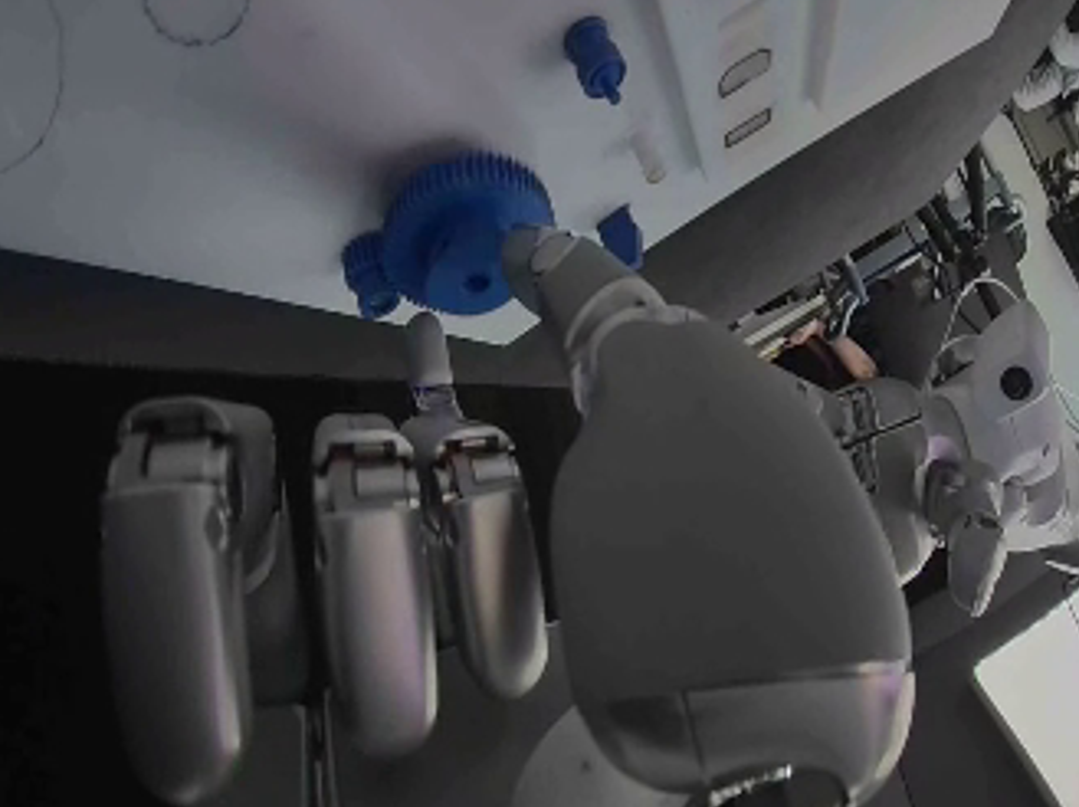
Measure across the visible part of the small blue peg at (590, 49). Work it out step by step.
Physical size ~ 2.3 cm
Opposite edges: (576, 20), (617, 103)
Size in pixels = sqrt((617 - 576)**2 + (103 - 20)**2) = 93 px
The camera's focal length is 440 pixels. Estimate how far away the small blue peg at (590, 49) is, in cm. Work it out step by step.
Distance = focal length * physical size / size in pixels = 440 * 2.3 / 93 = 10.9 cm
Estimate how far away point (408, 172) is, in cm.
13.4
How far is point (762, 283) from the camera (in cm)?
49.0
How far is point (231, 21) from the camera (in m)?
0.067
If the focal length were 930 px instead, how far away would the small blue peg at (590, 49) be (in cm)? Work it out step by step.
Distance = focal length * physical size / size in pixels = 930 * 2.3 / 93 = 23.0 cm
